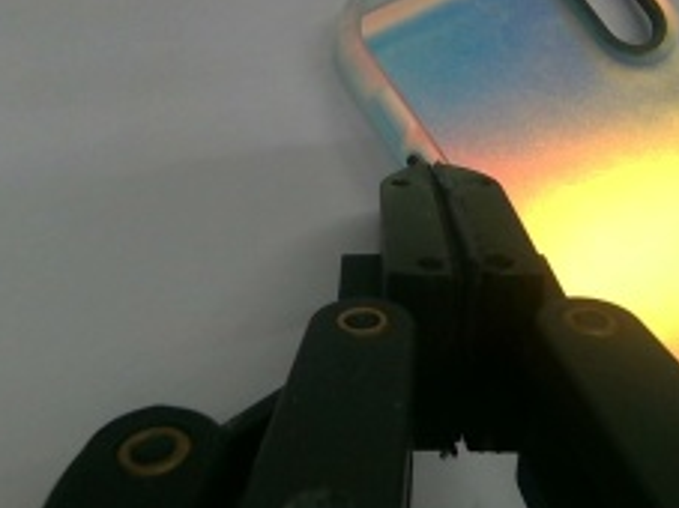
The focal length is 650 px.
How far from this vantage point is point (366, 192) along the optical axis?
14.8 centimetres

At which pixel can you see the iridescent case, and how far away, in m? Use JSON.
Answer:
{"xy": [632, 198], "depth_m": 0.161}

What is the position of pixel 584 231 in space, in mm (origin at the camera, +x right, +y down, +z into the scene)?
(61, -6, 158)

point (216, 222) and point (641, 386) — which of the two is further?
point (216, 222)

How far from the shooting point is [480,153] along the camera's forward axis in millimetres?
158

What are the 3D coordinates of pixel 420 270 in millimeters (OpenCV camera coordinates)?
(10, 2, 82)

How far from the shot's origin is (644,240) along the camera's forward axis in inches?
6.26

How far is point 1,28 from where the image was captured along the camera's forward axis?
0.14 metres

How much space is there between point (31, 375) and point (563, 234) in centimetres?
12.2

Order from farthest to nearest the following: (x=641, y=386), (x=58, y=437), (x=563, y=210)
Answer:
(x=563, y=210)
(x=58, y=437)
(x=641, y=386)

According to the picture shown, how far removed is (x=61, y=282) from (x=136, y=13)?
64mm

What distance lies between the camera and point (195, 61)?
0.15m

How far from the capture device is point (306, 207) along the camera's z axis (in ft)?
0.47

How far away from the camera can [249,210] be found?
0.480 ft

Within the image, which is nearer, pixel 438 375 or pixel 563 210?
pixel 438 375

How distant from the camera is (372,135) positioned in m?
0.15
